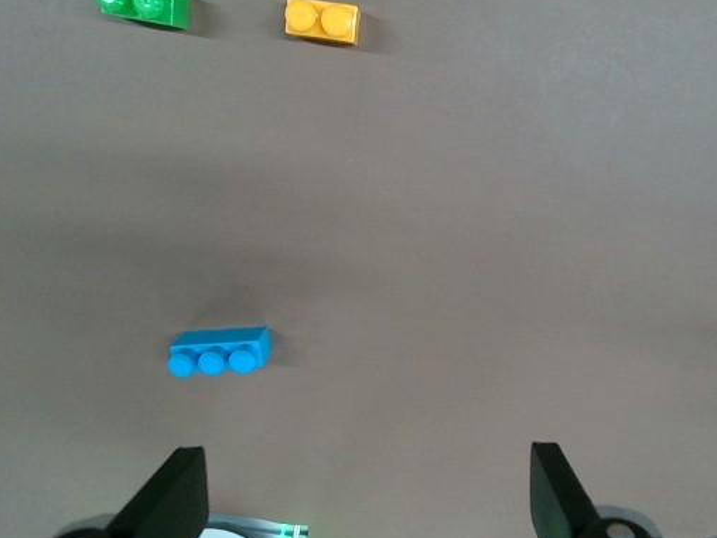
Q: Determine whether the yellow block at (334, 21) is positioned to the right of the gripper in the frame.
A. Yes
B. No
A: B
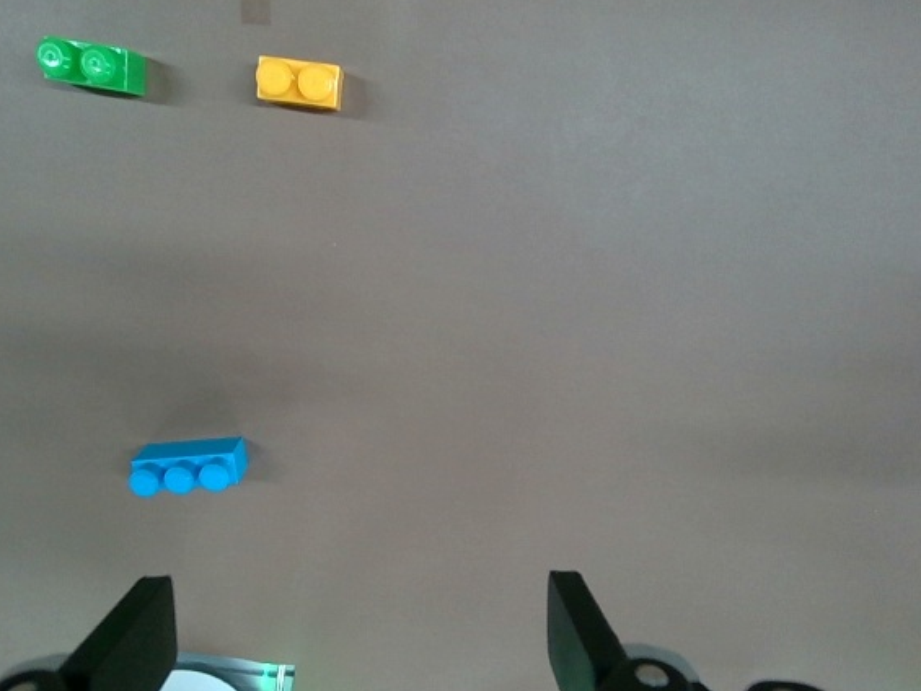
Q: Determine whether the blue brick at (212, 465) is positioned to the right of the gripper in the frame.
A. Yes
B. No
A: B
